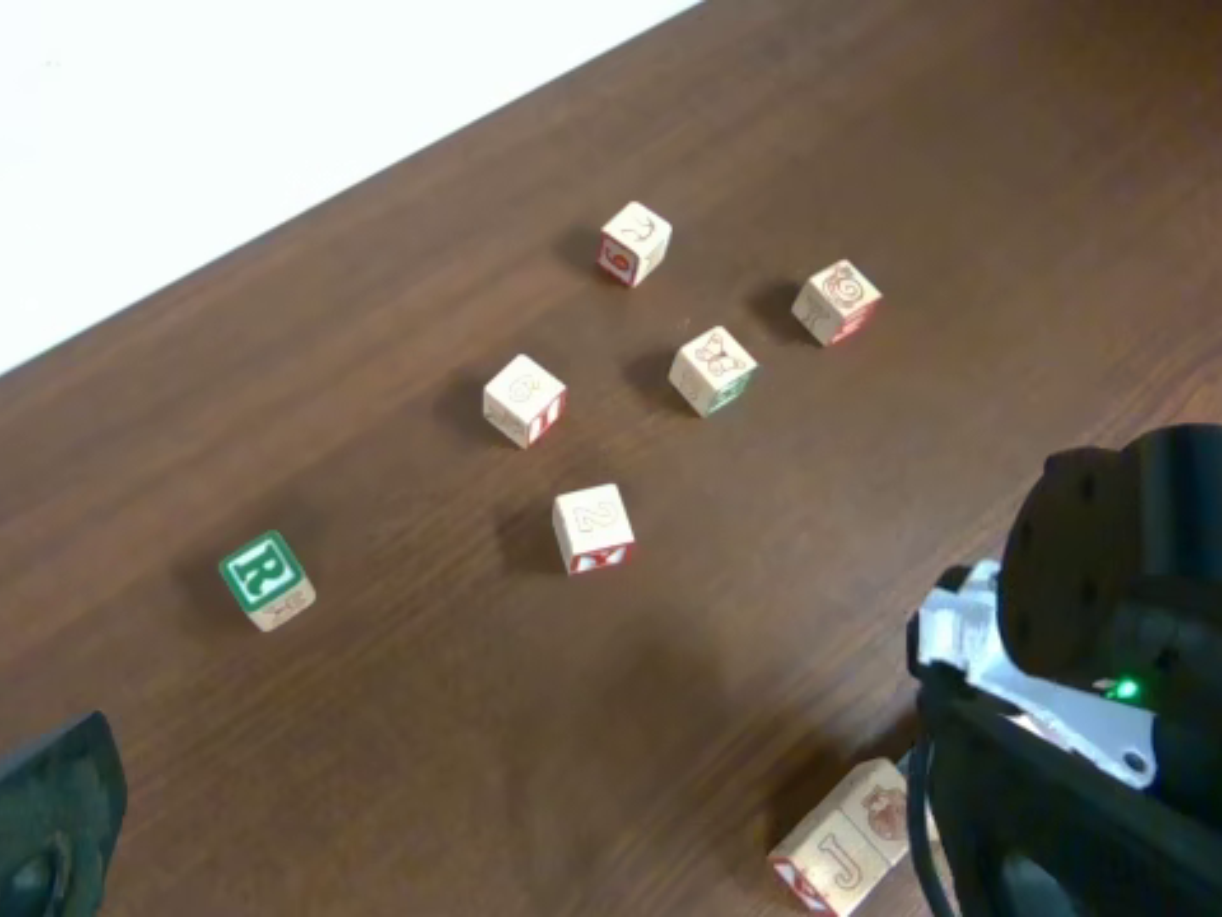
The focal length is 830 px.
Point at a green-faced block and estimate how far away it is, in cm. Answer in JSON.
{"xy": [271, 587], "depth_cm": 36.9}
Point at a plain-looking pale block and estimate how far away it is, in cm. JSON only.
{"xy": [525, 393], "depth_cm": 41.9}
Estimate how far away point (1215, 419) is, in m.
0.47
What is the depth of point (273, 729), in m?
0.37
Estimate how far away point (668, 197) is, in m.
0.52
